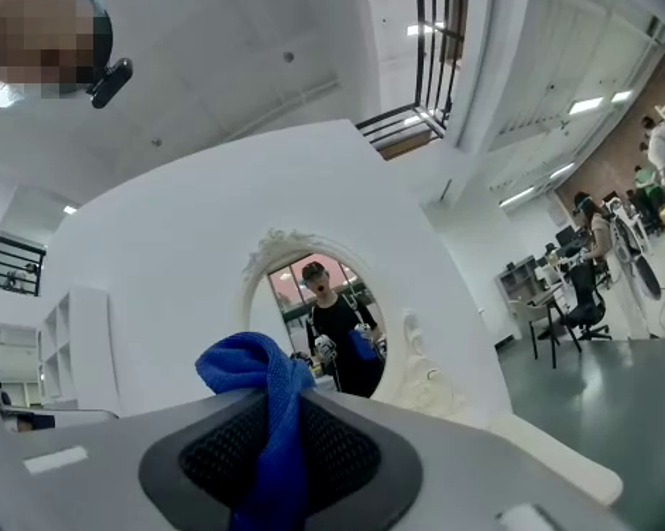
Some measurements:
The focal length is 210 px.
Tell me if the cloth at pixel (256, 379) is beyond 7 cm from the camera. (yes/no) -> yes
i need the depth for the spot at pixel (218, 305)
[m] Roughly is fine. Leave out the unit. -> 0.73
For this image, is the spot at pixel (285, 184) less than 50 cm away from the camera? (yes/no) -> no
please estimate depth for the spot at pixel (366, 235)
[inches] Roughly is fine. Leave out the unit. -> 29
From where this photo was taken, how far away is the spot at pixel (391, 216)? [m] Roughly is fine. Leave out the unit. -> 0.75
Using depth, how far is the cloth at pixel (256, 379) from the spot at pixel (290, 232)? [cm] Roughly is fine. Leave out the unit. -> 65
